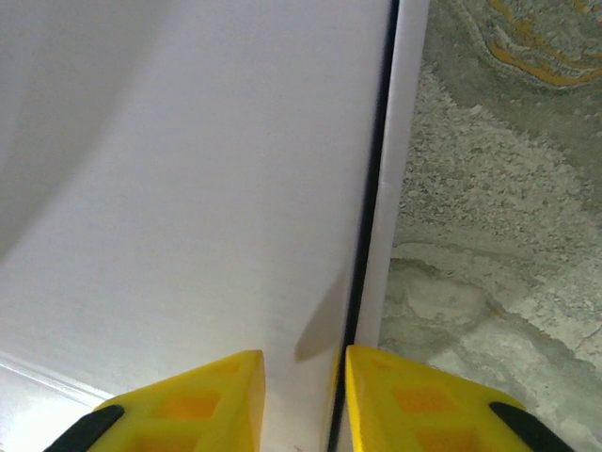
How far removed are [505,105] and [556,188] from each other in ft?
0.100

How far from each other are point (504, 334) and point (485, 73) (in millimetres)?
86

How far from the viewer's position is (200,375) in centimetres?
7.6

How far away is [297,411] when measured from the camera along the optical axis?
165 millimetres

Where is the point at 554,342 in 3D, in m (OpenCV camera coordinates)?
(0.082, 0.037, 0.118)

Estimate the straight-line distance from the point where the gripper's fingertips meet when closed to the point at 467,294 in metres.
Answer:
0.065

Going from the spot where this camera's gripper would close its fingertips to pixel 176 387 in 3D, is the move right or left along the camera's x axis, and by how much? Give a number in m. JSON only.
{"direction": "left", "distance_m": 0.026}

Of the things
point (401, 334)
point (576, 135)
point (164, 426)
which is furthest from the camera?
point (401, 334)

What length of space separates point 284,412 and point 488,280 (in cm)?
10.7

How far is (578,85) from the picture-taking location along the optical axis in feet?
0.359

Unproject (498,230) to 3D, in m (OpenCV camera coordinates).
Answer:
(0.064, 0.001, 0.120)

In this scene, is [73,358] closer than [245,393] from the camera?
No

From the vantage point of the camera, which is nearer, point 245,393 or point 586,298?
point 245,393

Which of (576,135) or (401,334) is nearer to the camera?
(576,135)

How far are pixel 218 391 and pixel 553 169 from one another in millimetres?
115

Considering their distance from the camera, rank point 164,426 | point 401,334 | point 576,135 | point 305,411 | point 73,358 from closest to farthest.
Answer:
point 164,426, point 576,135, point 401,334, point 305,411, point 73,358

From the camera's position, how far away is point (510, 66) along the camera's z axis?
0.375 feet

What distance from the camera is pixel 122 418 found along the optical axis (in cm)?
6.1

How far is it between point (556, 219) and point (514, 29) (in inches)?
2.39

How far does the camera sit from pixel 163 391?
0.230 feet

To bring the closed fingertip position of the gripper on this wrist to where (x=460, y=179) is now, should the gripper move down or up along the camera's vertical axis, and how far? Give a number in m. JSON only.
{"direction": "up", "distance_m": 0.051}

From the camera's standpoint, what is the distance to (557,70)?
11.1 centimetres

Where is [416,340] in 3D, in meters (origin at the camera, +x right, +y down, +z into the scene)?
(0.041, 0.041, 0.131)

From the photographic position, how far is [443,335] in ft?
0.420

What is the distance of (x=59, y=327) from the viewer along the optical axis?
0.198 metres

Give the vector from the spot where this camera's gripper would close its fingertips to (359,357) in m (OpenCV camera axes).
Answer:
(0.012, -0.006, -0.010)
